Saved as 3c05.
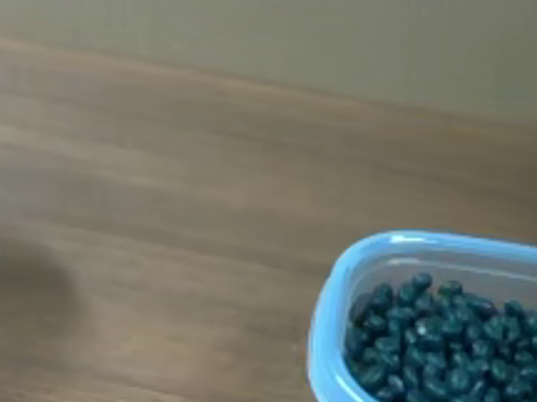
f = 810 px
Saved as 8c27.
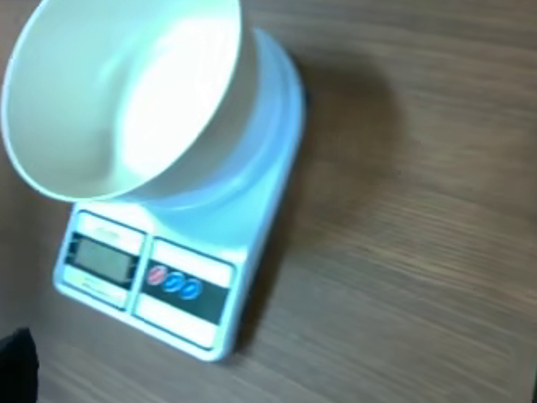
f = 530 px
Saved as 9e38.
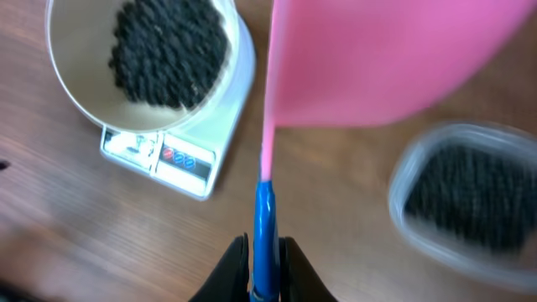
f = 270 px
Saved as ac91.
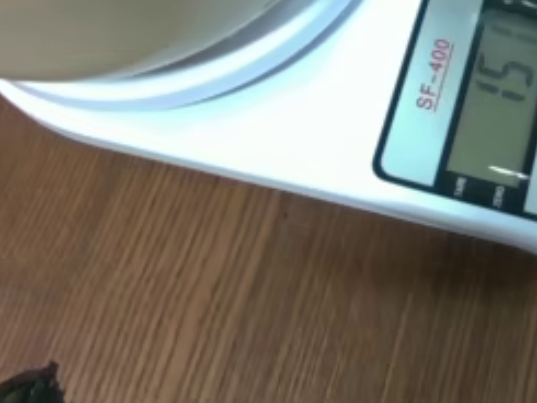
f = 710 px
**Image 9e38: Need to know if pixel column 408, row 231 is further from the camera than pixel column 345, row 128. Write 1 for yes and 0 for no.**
0

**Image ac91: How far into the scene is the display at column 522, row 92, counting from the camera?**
18.8 cm

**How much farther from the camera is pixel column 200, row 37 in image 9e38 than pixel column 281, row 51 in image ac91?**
7.0 cm

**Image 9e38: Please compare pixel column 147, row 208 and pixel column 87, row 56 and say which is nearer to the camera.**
pixel column 87, row 56

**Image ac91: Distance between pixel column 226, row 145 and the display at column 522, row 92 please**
8.4 cm

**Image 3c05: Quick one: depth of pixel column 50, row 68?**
61.9 cm

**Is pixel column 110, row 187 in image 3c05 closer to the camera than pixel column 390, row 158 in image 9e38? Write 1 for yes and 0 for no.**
0

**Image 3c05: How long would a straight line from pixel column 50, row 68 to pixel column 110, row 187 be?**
17.5 cm

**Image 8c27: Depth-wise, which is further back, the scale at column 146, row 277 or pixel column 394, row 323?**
the scale at column 146, row 277

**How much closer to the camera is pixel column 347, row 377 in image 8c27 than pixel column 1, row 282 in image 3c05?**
9.8 cm

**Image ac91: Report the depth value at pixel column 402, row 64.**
19.6 cm

